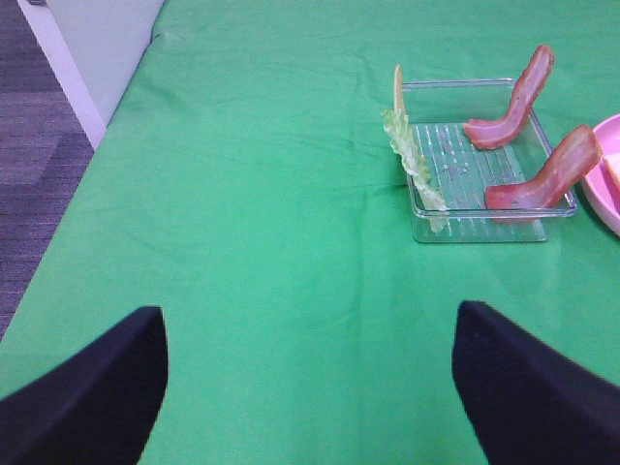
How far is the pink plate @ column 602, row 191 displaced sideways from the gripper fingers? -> right: 280 mm
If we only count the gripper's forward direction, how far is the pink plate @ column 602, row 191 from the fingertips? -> 324 mm
